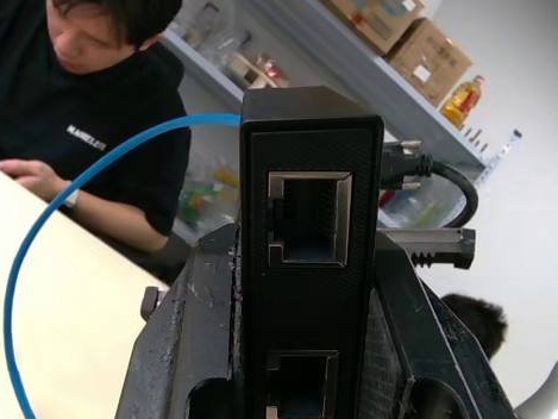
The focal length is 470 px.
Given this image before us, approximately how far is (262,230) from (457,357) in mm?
31

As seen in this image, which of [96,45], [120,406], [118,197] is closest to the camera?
[120,406]

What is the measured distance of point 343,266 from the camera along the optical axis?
0.071 meters

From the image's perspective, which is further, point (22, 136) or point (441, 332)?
point (22, 136)

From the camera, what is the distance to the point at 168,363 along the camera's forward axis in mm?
61

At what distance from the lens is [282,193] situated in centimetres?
6.8

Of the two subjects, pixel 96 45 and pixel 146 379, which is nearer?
pixel 146 379

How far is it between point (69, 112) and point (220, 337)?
903mm

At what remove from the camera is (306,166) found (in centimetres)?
6.8

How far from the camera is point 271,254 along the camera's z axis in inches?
2.73

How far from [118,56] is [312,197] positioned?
76.5 centimetres

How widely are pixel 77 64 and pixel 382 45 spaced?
3.893 ft

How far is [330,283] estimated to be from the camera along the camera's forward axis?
7.2cm

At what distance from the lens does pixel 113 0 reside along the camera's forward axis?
0.661 meters

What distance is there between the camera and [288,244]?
72 mm

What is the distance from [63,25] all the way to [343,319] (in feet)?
2.553

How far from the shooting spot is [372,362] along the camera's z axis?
0.073m

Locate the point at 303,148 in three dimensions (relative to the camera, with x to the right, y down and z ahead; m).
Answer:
(0.003, -0.009, 0.067)

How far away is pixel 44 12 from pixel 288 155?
95.0 cm

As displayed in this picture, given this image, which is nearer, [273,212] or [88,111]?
[273,212]

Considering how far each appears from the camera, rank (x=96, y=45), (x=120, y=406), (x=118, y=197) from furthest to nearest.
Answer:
(x=118, y=197), (x=96, y=45), (x=120, y=406)

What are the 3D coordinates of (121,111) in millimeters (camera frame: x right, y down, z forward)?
(-302, -189, 883)

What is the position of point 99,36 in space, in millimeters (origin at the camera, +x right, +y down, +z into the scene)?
(-277, -268, 701)
